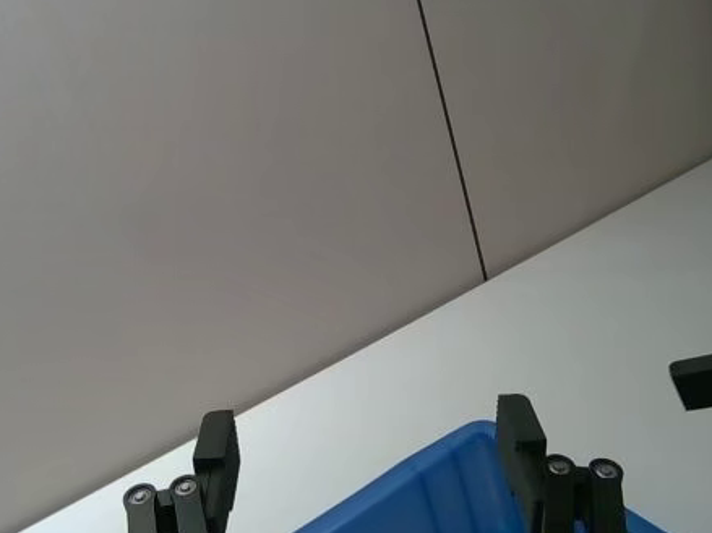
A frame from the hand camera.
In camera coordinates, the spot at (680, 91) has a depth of 759 mm.
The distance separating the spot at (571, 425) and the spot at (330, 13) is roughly 368 mm.
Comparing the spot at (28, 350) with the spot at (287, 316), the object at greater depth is the spot at (287, 316).
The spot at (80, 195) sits 458 mm from the camera.
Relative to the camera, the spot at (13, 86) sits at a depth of 420 mm.
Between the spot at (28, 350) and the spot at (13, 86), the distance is 190 mm.
